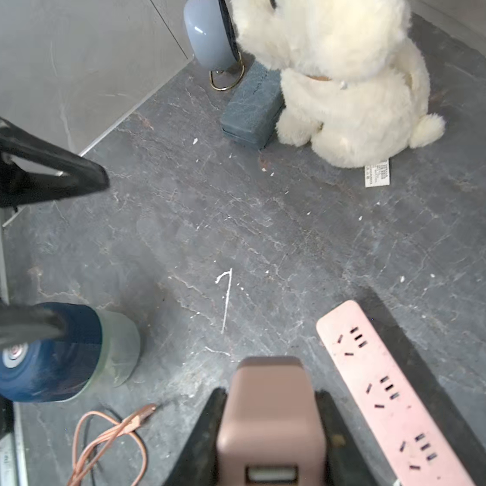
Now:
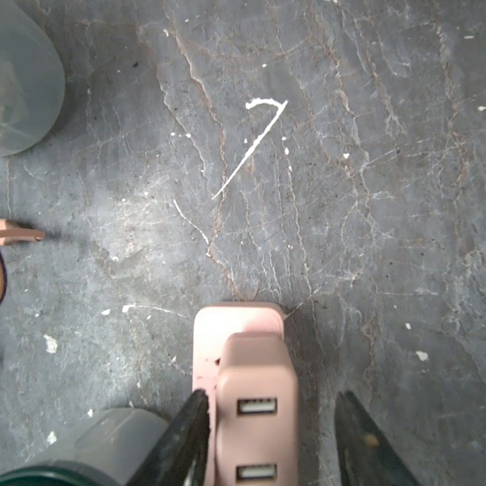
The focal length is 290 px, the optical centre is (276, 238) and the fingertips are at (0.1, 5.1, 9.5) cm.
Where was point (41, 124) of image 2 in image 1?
[134, 355]
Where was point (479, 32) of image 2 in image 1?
[289, 188]
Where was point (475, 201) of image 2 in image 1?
[330, 250]
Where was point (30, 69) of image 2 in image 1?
[122, 333]
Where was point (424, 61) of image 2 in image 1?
[275, 213]
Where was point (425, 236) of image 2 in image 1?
[320, 280]
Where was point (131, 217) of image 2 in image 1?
[190, 369]
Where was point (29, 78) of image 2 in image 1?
[123, 338]
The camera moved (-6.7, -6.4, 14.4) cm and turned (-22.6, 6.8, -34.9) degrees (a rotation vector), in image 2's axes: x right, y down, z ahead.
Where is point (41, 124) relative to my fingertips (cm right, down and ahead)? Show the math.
In image 1: (134, 355)
Lens distortion: small, but non-square pixels can throw off triangulation
Depth by eye ≈ 16.8 cm
Right of the camera ≈ -13.6 cm
Down from the camera ≈ -6.1 cm
From the fingertips = (right, down, depth) - fingertips = (-13.6, -6.1, 16.8) - (0.1, 5.1, 9.5) = (-13.7, -11.2, 7.3) cm
Between the fingers? no
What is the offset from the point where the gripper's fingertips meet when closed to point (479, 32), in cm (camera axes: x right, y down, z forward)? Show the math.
In image 1: (289, 188)
Lens distortion: small
Without the rotation = (289, 188) rotated by (22.6, -6.8, 34.9) degrees = (323, 72)
Disparity in x = 323 - 479 = -156 px
Pixels from centre = 323 - 276 = 47 px
Depth = (focal length × move right - pixels from centre × move ahead) / disparity = (290 × (-6.7) - 47 × 14.4) / (-156) = (-1943 - 676.8) / (-156) = -2619.8 / (-156) = 16.8 cm
Right of the camera ≈ 11.8 cm
Down from the camera ≈ -11.2 cm
From the fingertips = (right, down, depth) - fingertips = (11.8, -11.2, 16.8) - (0.1, 5.1, 9.5) = (11.7, -16.3, 7.3) cm
Between the fingers? no
